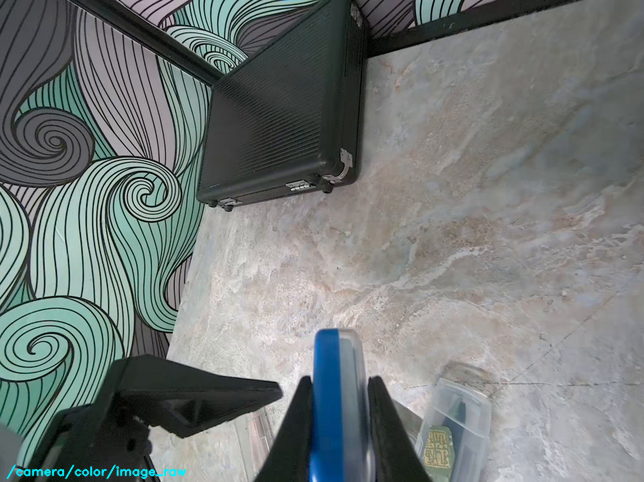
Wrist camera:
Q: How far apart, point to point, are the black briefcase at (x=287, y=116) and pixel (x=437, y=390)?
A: 12.1 in
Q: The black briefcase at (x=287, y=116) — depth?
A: 12.9 in
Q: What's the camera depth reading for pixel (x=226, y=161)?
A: 16.0 in
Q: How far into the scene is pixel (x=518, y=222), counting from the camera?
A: 8.2 in
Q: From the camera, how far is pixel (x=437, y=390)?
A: 8.6 in
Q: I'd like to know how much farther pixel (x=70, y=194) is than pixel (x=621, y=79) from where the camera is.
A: 12.1 in
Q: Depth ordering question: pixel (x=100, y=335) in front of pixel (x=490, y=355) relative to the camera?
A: no
